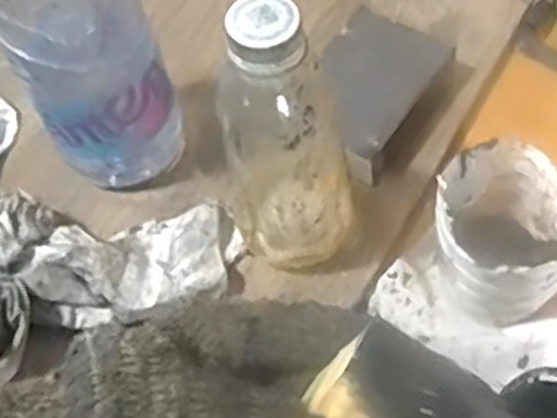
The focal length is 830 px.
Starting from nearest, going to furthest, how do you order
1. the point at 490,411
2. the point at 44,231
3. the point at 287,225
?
the point at 490,411, the point at 287,225, the point at 44,231

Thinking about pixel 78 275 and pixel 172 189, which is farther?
pixel 172 189

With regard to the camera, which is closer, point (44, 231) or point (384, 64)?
point (44, 231)

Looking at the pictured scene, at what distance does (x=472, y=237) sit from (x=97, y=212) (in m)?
0.213

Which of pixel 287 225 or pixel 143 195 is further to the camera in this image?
pixel 143 195

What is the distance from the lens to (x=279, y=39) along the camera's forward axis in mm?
316

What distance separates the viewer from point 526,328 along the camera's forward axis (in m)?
0.415

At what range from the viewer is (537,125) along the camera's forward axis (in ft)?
1.617

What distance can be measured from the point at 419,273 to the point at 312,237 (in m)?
0.068

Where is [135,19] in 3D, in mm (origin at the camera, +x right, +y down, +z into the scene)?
(-69, -93, 412)

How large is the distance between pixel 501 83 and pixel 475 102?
26 millimetres

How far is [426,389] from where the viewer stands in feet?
0.932

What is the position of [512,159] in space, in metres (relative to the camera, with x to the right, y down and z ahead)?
(0.118, -0.025, 0.407)

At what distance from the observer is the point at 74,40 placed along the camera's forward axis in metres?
0.399

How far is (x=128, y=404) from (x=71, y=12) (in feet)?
0.638

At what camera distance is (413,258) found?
1.477 feet

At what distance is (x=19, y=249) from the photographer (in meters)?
0.431

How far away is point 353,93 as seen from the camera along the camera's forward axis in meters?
0.478

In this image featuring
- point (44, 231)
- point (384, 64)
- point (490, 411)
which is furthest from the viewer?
point (384, 64)

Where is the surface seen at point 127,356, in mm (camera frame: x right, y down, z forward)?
(-48, 47, 281)

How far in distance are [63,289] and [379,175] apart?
17.8 cm

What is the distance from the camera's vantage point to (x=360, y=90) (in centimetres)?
47.9

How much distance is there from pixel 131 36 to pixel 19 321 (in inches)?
5.71
